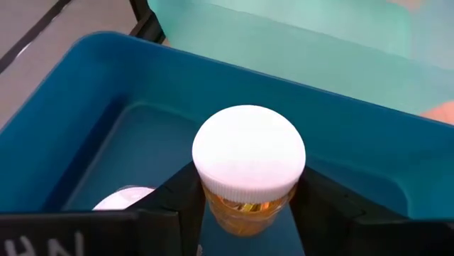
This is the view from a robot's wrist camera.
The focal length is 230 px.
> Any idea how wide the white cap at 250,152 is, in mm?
42 mm
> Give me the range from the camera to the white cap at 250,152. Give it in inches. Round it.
3 in
